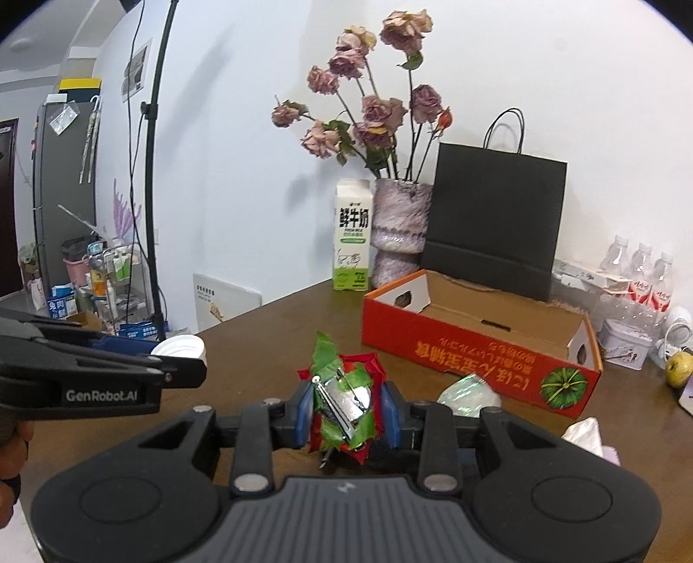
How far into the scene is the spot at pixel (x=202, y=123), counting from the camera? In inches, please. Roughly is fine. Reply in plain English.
39 in or so.
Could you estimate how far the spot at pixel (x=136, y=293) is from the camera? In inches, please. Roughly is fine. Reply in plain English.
About 60 in.
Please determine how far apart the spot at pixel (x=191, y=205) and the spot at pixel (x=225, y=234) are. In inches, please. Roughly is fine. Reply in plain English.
Just about 10 in.
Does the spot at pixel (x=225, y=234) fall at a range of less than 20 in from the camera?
No
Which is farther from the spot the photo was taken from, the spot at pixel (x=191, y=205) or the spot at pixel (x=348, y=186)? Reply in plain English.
The spot at pixel (x=191, y=205), it's more distant.
